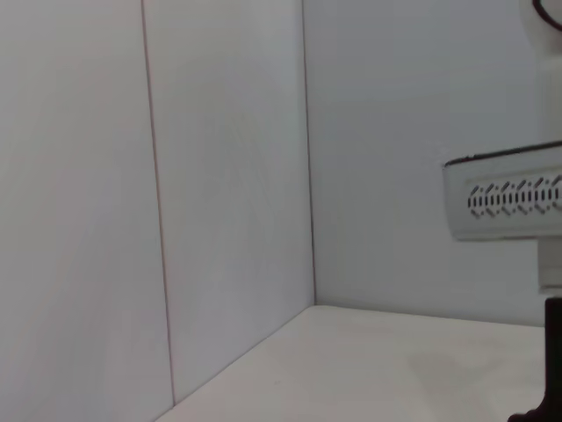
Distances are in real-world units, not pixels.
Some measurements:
straight-line distance point column 335, row 241 to point column 424, row 337 - 22.1 centimetres
point column 156, row 301 distance from viewpoint - 55.3 centimetres
point column 212, row 69 camera distance - 64.1 centimetres
nearer item, point column 455, row 32 vs point column 335, row 241 - Point column 455, row 32
point column 437, row 351 distance from viewpoint - 71.3 centimetres
depth reading for point column 424, row 337 - 76.6 centimetres
point column 437, row 351 → point column 156, row 301 length - 38.4 centimetres
